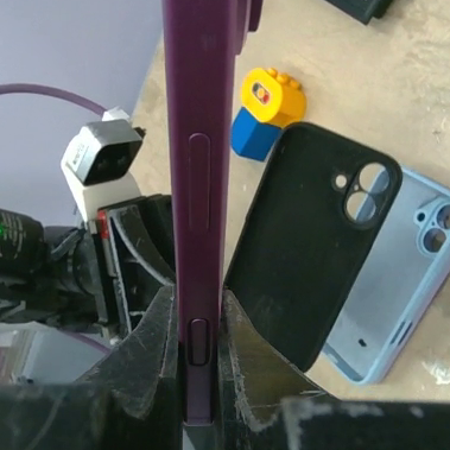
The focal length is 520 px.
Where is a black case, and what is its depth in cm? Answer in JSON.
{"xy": [304, 246], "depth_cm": 31.6}
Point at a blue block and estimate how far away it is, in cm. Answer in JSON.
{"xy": [252, 139], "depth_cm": 47.9}
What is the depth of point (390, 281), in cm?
36.0
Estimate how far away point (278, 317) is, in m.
0.332
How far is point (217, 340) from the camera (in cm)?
10.2
